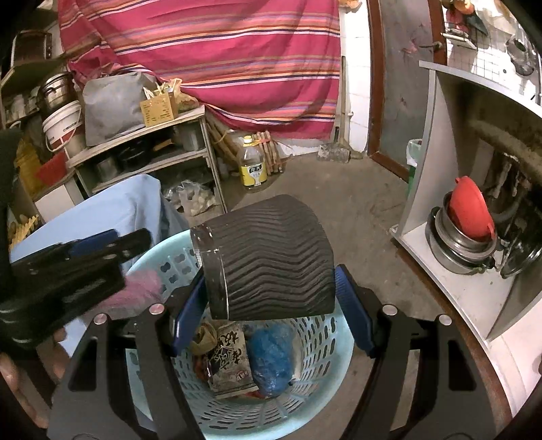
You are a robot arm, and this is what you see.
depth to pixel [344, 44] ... 110cm
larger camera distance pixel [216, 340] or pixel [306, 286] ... Pixel [216, 340]
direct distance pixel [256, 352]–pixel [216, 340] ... 7cm
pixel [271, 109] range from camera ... 126cm
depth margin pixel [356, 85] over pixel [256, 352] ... 104cm
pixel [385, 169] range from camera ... 138cm
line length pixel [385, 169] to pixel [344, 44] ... 102cm
